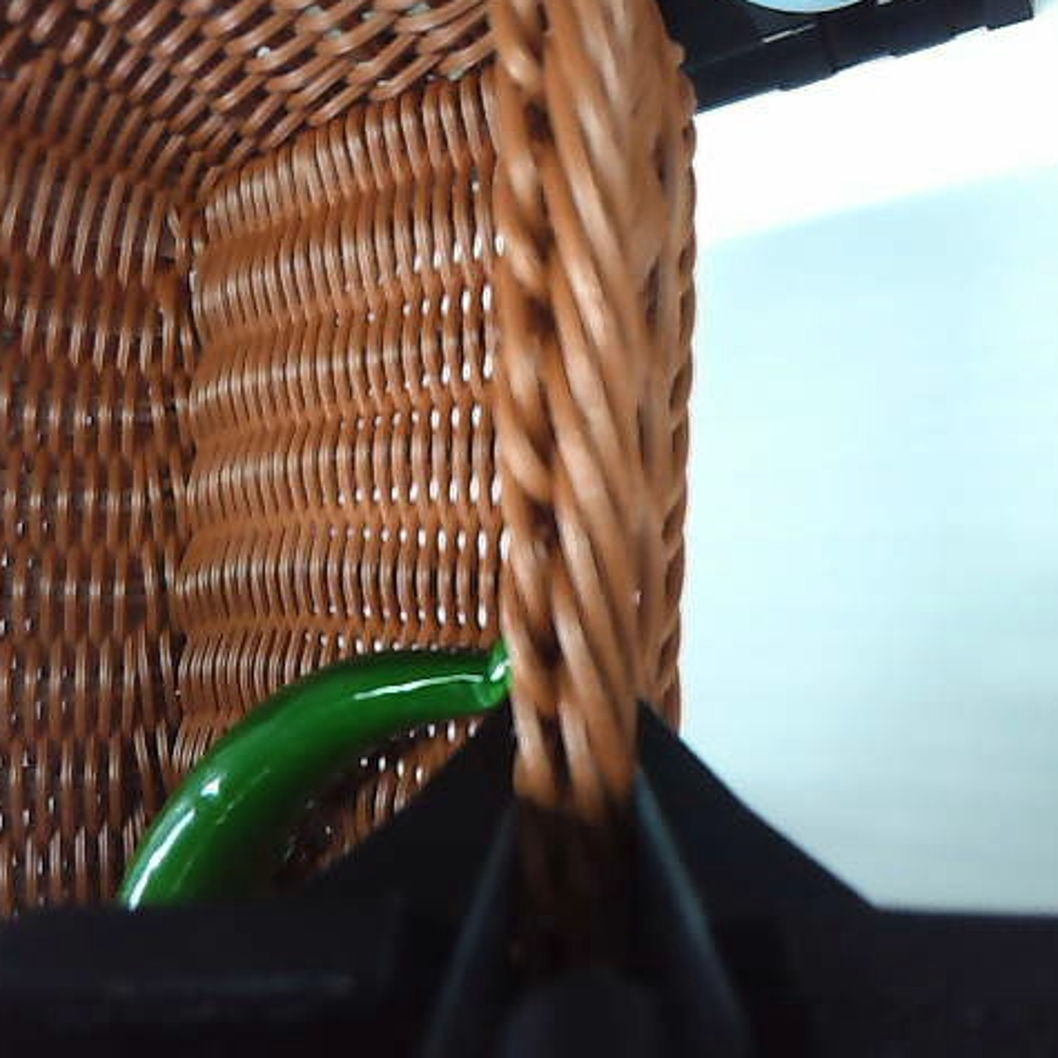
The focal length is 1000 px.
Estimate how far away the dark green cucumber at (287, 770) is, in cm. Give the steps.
Physical span ~ 7.2 cm
Endpoints: (118, 892), (451, 653)
Span in the image = sqrt((451 - 118)**2 + (892 - 653)**2) = 410 px
Depth = focal length * physical span / span in the image = 1000 * 7.2 / 410 = 17.6 cm
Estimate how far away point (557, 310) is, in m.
0.11
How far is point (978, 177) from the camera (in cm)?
35.3
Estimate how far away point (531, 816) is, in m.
0.10
